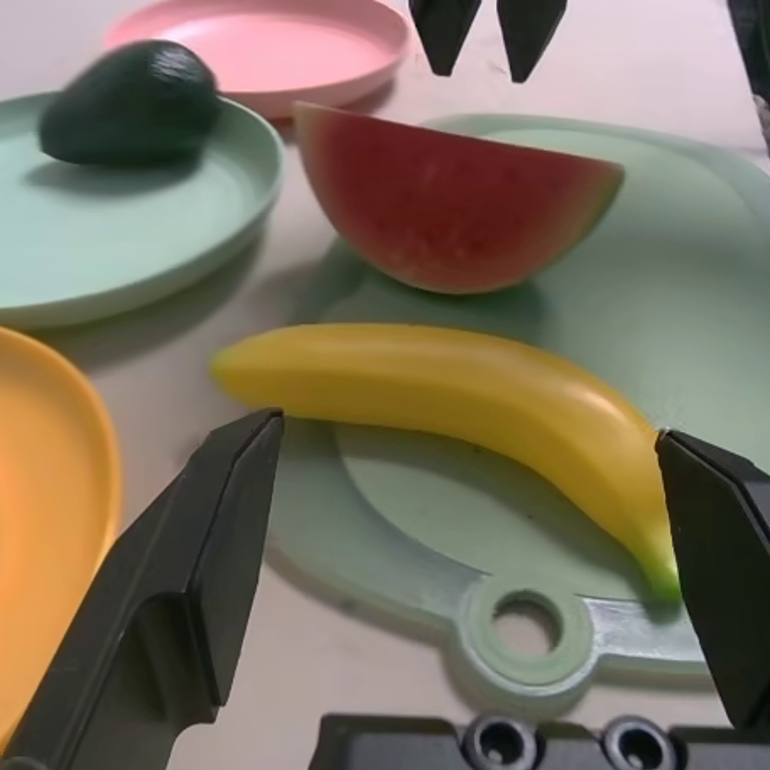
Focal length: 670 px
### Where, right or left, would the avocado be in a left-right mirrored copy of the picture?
right

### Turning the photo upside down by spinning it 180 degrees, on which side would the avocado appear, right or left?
right

